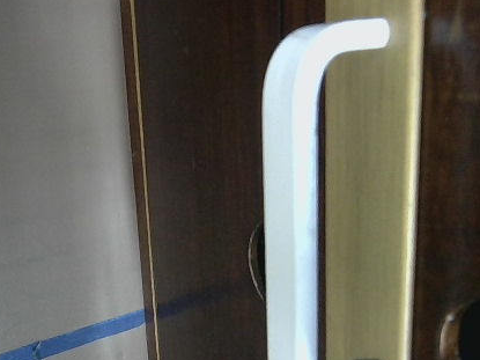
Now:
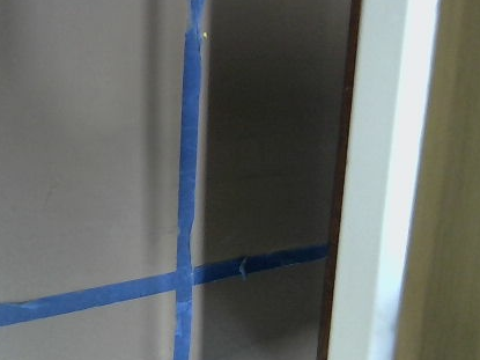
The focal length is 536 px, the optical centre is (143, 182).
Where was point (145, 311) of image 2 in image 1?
out of view
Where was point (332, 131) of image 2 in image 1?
[124, 198]
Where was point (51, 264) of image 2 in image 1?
out of view
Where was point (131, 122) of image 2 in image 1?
out of view
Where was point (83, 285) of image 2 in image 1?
out of view
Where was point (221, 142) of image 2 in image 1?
out of view
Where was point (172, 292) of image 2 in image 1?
out of view
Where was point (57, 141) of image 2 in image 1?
out of view
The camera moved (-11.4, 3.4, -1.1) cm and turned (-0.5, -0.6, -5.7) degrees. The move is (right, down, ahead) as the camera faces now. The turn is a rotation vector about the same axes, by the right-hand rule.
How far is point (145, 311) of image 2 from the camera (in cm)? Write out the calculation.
Match in image 1: out of view, so can't triangulate
Depth by eye ≈ 26.7 cm
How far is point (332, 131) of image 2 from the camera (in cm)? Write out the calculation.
Match in image 1: (124, 198)
Lens distortion: small
With the camera's turn undone = (124, 198) rotated by (0.5, 0.6, 5.7) degrees = (128, 192)
Shift in x = 128 − 332 = -204 px
Pixels from centre = 128 − 143 = -15 px
Depth = (focal length × move right − pixels from centre × move ahead) ÷ shift = (536 × (-11.4) − (-15) × (-1.1)) ÷ (-204) = (-6110.4 − 16.5) ÷ (-204) = -6126.9 ÷ (-204) = 30.0 cm
